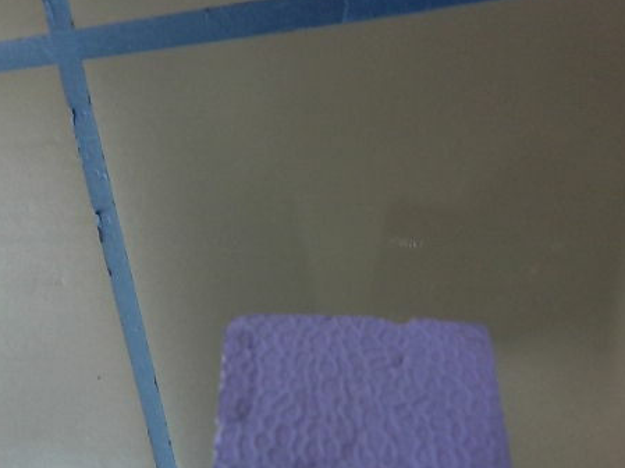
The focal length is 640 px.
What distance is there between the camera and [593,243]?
0.189 metres

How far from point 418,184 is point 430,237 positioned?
1.8cm

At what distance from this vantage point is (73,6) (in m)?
0.213

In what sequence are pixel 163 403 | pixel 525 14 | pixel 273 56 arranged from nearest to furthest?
pixel 525 14, pixel 273 56, pixel 163 403

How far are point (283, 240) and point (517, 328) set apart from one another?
0.081 meters

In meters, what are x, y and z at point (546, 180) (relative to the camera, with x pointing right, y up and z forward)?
(0.067, 0.015, 0.187)

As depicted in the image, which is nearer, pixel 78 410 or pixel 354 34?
pixel 354 34

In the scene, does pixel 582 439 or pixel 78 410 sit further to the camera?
pixel 78 410

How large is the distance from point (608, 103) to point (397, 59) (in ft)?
0.192

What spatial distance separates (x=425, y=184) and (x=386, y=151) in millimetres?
16

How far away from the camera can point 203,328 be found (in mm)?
242

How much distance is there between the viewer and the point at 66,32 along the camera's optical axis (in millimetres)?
217

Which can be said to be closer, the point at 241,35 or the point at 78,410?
the point at 241,35

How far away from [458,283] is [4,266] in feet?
0.596

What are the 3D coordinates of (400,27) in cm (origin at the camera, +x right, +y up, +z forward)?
(2.5, 5.8, 18.5)

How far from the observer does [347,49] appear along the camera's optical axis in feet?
0.627

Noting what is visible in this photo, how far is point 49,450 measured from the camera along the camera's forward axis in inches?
11.57

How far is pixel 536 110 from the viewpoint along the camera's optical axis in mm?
181

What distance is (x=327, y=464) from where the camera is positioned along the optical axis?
12.2 cm

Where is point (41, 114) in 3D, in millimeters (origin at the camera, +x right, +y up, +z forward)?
(-97, 42, 231)

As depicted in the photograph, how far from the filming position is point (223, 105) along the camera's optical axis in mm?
209

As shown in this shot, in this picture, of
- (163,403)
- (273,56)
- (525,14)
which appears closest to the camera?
(525,14)

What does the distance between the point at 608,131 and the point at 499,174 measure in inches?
1.21
